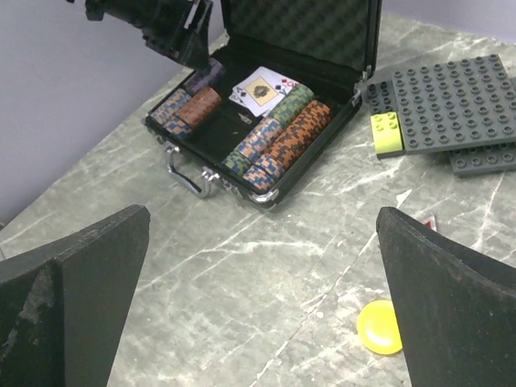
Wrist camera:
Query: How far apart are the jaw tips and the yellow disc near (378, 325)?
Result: Around 289 millimeters, I'd say.
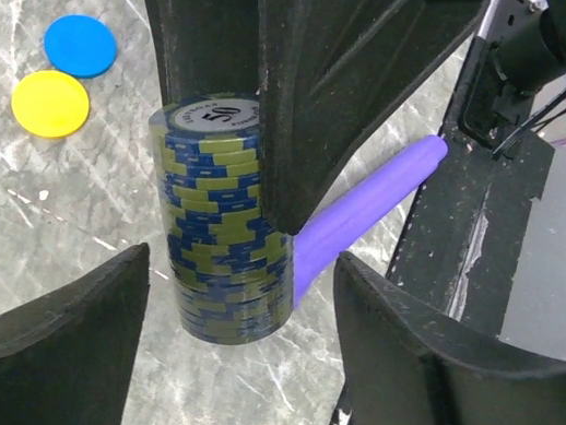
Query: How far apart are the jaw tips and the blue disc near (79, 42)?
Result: Around 270 millimeters, I'd say.
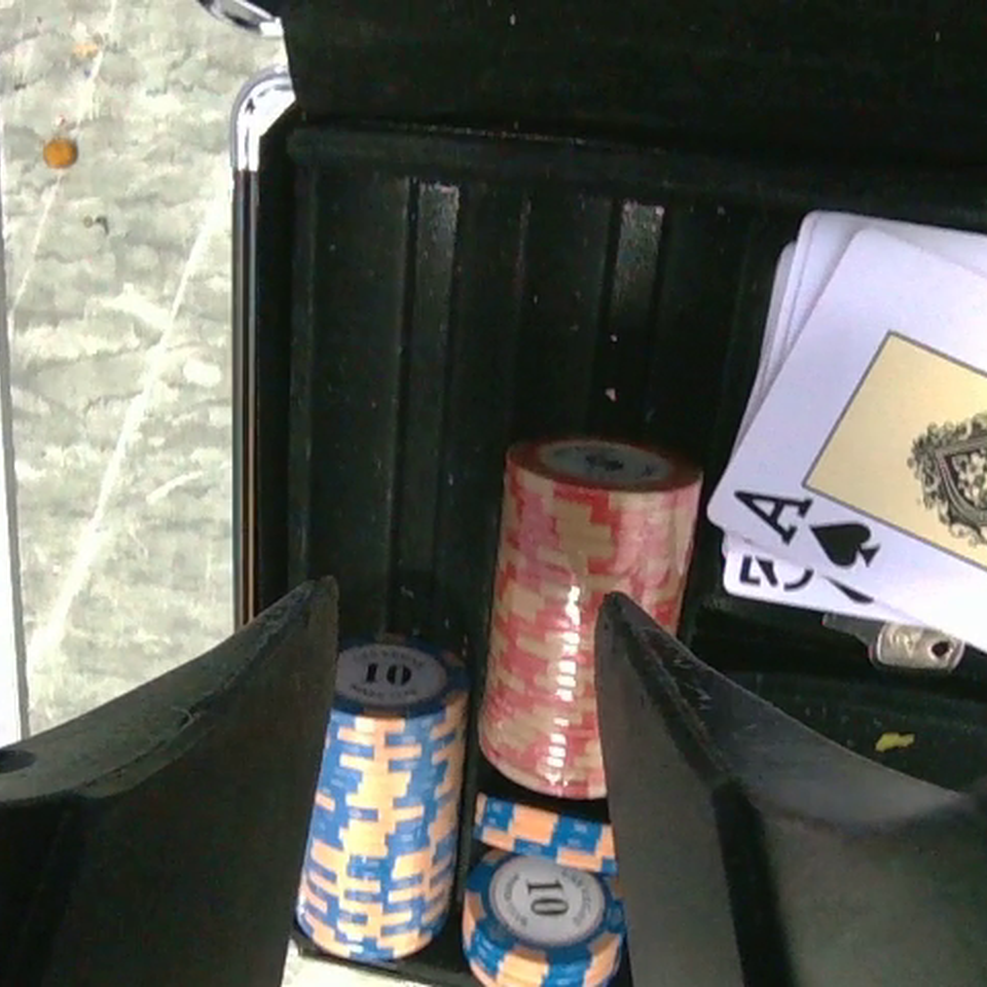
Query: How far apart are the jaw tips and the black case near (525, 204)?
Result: Around 80 millimeters, I'd say.
